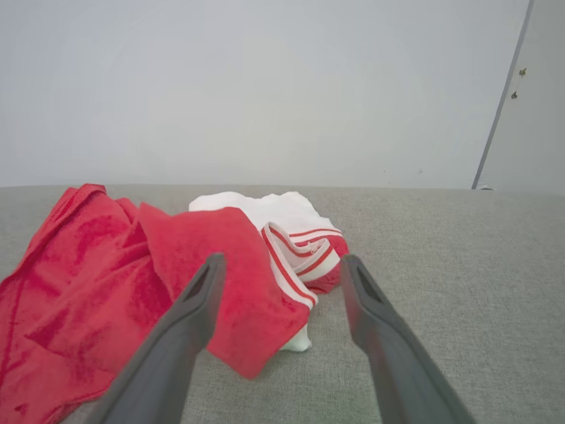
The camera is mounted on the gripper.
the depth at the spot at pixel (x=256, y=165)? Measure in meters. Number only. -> 0.558
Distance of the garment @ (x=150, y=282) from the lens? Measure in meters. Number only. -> 0.175
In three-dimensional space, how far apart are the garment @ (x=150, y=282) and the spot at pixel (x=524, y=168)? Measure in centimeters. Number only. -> 67.5
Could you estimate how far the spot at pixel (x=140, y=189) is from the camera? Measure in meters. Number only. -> 0.418
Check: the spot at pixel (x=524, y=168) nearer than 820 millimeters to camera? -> Yes
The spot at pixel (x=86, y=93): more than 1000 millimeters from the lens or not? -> No
